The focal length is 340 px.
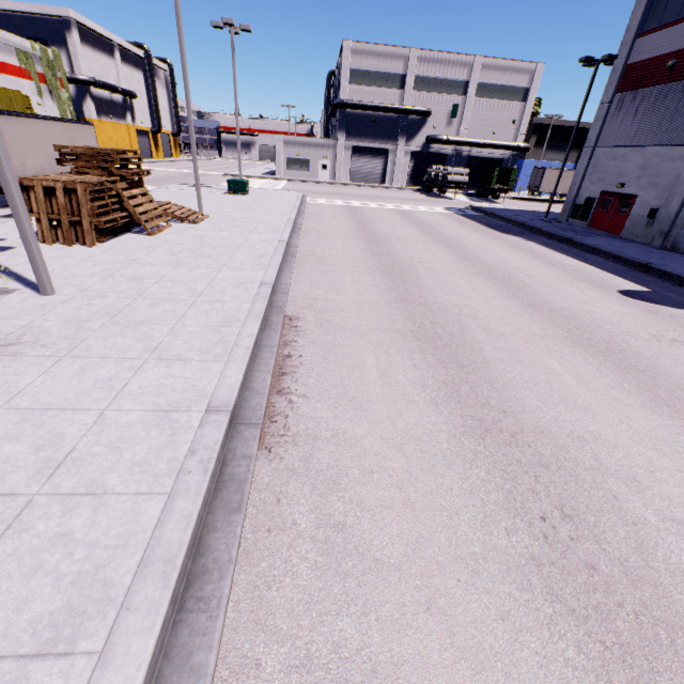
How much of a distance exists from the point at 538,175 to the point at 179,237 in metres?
46.3

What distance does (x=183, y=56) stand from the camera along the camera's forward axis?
14.2 meters

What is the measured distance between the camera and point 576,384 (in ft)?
20.6

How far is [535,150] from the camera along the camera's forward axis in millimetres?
56156

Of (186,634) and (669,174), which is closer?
(186,634)

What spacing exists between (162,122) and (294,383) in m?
82.2

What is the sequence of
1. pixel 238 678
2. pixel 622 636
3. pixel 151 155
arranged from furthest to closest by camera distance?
pixel 151 155 → pixel 622 636 → pixel 238 678

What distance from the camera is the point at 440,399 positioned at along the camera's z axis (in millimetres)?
5582

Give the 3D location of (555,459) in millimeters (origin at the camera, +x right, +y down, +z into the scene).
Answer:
(2869, 1575, 4602)

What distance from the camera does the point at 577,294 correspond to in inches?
436

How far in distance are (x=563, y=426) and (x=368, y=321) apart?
171 inches

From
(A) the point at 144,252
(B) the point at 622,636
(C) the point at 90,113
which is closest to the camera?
(B) the point at 622,636

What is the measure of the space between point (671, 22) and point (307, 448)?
2984cm

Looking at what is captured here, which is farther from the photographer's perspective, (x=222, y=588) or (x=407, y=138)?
(x=407, y=138)

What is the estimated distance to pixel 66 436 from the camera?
3.97 metres

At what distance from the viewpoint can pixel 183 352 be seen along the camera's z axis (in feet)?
18.9

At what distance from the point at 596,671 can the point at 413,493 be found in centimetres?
192

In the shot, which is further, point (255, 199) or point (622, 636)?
point (255, 199)

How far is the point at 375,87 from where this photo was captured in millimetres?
42250

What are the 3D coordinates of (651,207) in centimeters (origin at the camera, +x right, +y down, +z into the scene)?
(1742, -755, 1925)

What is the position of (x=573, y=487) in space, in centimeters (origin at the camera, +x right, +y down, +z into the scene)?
(284, 179, 420)

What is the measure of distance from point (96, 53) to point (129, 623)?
67.5m

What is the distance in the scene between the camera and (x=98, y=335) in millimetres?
6043
